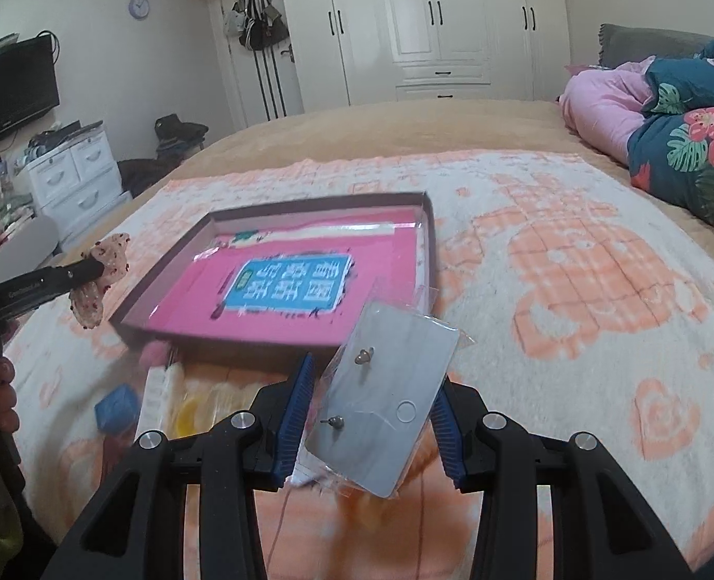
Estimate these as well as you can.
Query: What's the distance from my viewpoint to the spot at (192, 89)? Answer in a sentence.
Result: The spot at (192, 89) sits about 222 centimeters away.
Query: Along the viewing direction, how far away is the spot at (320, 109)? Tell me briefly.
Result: 239 centimeters or so.
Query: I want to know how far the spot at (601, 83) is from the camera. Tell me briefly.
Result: Approximately 49 centimeters.
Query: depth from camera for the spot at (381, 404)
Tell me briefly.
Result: Looks like 10 centimeters.
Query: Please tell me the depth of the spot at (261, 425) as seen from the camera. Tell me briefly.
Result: 7 centimeters, roughly.
